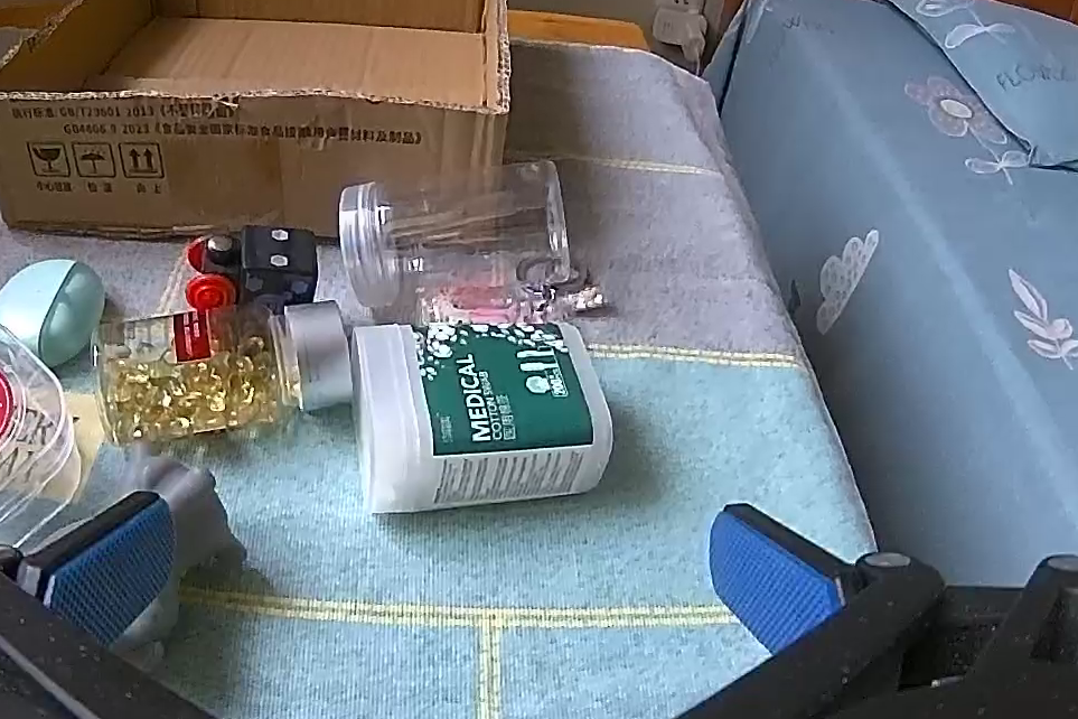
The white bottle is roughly 3.3 inches across.
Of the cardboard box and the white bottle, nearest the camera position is the white bottle.
